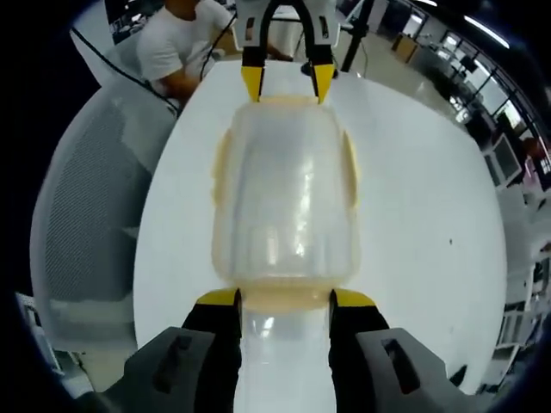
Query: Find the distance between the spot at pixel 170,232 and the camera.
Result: 8.8in
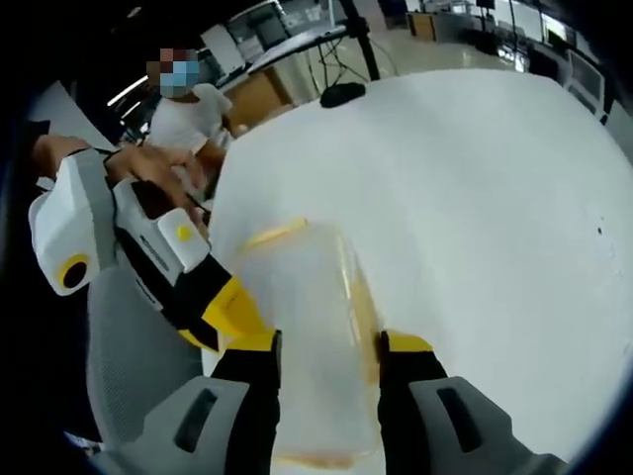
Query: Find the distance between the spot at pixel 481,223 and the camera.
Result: 6.8in
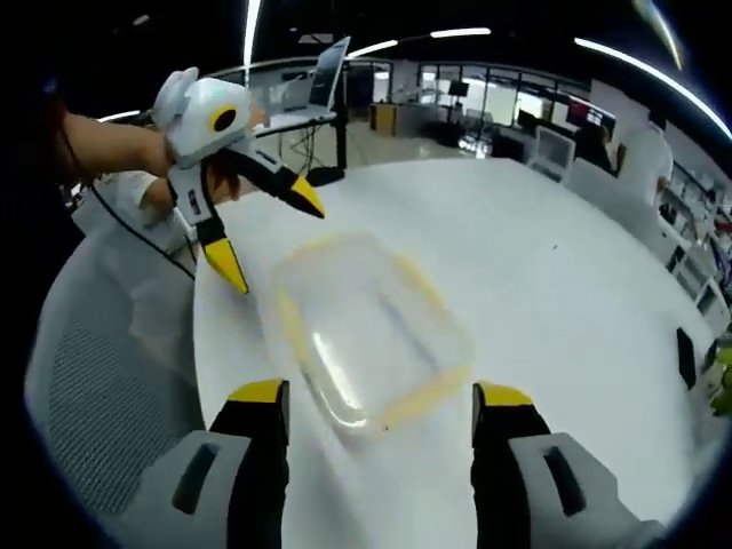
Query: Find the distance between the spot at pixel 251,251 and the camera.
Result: 13.3in
